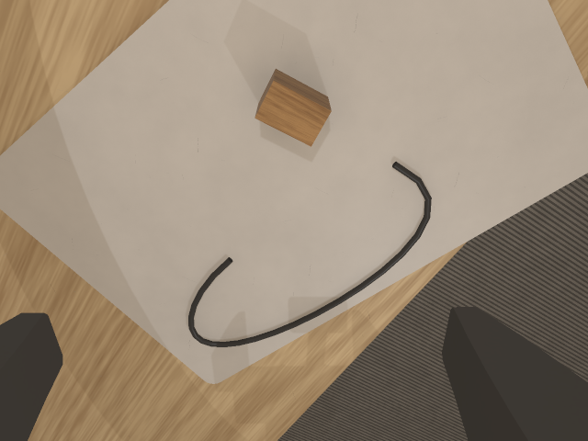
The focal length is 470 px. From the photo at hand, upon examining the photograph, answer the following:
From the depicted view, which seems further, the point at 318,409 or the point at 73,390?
the point at 318,409

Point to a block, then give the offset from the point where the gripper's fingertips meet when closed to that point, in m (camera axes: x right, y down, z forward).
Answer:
(293, 107), offset (0.009, -0.112, 0.257)

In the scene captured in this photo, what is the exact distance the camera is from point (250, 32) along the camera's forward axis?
0.380 m

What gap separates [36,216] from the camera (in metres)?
0.461

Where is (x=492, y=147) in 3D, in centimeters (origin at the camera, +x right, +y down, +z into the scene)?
(17.9, -6.6, 42.7)

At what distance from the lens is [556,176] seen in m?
0.441

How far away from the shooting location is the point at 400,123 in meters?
0.416

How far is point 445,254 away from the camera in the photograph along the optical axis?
485mm

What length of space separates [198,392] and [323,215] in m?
0.287

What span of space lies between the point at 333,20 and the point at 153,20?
0.143 m

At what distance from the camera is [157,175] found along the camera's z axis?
44.0 cm

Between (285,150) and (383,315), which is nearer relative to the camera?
(285,150)

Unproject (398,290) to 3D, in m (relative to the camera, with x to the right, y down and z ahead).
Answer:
(0.111, 0.075, 0.507)

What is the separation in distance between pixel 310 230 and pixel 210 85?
0.165 m

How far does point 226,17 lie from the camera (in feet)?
1.230

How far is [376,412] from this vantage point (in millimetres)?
1976

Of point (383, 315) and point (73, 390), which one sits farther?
point (73, 390)

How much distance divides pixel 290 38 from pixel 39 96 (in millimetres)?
221
